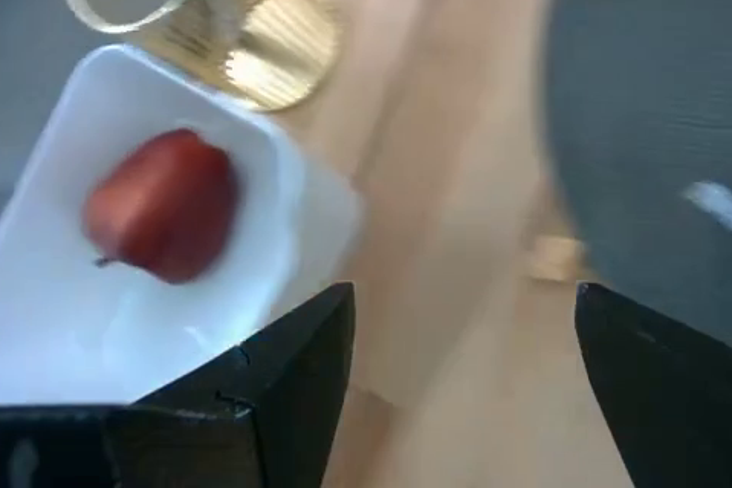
How far is the white tray at (20, 338) from my fingertips? Tell me briefly.
Estimated at 10.9 in.

How far is the apple at (159, 224) from my fingertips? Tell me briefly.
Estimated at 7.2 in.

